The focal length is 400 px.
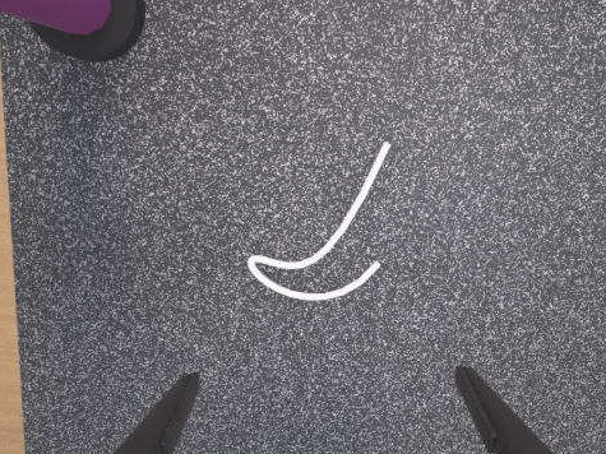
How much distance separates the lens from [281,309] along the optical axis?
1.321 ft

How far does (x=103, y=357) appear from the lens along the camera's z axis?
429mm

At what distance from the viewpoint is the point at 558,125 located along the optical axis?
33.9 cm

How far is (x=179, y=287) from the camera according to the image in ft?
1.320

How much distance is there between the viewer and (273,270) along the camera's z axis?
1.286 ft

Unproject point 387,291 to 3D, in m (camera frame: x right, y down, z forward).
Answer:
(0.084, 0.064, 0.391)

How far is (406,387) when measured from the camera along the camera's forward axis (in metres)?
0.419

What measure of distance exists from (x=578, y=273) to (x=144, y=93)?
0.436m

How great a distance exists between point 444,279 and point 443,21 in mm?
232

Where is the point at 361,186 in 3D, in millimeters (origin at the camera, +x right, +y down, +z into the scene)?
(55, -37, 364)

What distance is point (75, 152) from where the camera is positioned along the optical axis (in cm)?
37.2

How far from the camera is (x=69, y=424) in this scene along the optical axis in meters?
0.455

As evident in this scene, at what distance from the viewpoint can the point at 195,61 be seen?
34.4 cm

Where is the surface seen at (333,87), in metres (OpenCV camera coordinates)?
(0.027, -0.120, 0.342)
